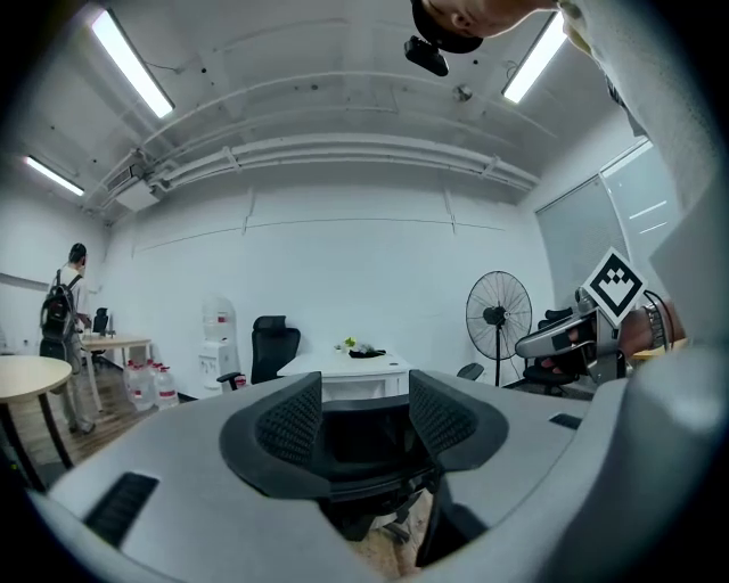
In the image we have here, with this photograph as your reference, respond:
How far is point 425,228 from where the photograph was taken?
1.994 metres

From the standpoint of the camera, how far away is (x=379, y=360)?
136.8cm

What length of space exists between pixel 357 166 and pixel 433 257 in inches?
63.34

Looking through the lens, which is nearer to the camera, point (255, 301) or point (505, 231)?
point (255, 301)

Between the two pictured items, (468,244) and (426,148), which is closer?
(426,148)

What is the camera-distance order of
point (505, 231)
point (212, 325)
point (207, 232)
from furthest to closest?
point (505, 231), point (207, 232), point (212, 325)

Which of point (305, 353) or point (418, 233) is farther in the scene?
point (418, 233)

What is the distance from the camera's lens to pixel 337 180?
203.0 cm

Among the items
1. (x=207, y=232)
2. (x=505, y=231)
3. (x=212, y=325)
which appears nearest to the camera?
(x=212, y=325)

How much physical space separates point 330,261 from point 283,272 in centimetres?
53.7

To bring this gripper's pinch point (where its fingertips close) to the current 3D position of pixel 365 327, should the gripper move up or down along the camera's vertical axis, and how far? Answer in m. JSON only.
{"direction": "down", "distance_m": 0.355}

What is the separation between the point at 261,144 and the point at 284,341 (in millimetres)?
2036

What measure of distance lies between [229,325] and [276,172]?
6.785ft

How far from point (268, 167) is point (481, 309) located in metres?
3.207

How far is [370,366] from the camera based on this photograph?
4.008 ft

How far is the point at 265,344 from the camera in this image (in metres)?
1.536

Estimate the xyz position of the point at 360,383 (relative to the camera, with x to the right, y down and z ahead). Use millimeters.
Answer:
(-43, 1000, 1675)

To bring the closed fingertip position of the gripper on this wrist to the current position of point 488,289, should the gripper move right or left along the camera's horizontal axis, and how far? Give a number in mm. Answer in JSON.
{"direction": "right", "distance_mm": 1203}

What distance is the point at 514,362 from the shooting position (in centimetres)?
179.4

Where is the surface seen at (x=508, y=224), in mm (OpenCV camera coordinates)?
(2237, -981, 2144)

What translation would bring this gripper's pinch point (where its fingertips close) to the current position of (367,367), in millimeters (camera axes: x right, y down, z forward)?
(12, 527, 1084)

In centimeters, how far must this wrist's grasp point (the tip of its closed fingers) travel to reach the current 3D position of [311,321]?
172.2

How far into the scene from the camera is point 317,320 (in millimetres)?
1721

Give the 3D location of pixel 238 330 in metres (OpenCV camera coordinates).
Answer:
(-1.388, 0.475, 1.634)

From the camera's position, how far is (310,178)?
200.9cm

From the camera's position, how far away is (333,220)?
6.292ft

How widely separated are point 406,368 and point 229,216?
262.4 centimetres
